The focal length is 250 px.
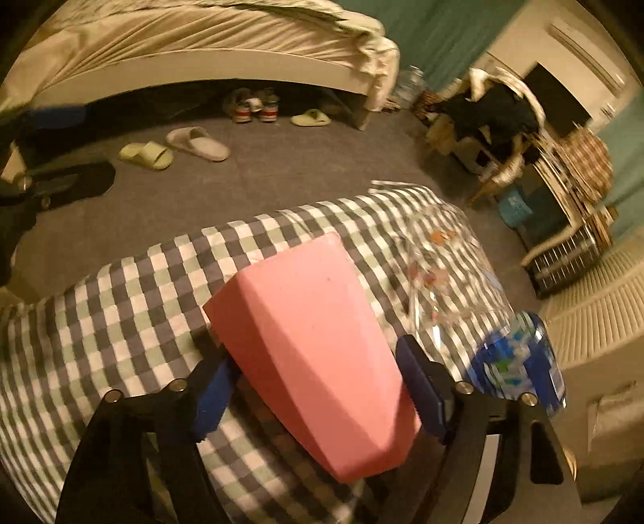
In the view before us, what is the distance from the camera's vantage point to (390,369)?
8.7 cm

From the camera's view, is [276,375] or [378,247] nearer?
[276,375]

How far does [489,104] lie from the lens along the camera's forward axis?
0.84 m

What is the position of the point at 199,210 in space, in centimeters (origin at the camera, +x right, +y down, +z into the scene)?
(-39.4, -19.3, 71.1)

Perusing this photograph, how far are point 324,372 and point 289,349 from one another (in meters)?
0.01

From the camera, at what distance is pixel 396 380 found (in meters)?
0.09

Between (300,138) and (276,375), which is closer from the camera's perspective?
(276,375)

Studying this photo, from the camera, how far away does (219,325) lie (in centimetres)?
8.7

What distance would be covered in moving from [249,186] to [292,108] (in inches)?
28.58

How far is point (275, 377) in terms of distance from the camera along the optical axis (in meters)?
0.08

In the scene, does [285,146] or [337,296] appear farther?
[285,146]

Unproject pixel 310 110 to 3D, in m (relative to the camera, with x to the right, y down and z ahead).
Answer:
(-0.069, -0.881, 1.164)

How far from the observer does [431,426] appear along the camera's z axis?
0.210 ft

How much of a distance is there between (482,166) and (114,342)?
233.3cm

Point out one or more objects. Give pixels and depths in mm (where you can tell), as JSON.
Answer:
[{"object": "blue-labelled bottle", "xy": [519, 363], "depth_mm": 126}, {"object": "clear glass", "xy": [439, 258]}, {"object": "pink faceted cup", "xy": [322, 355], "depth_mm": 78}, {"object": "checked tablecloth", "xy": [121, 306], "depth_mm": 100}]

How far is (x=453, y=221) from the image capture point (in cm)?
25.4

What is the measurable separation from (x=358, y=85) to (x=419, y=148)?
81.3cm

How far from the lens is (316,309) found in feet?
0.27
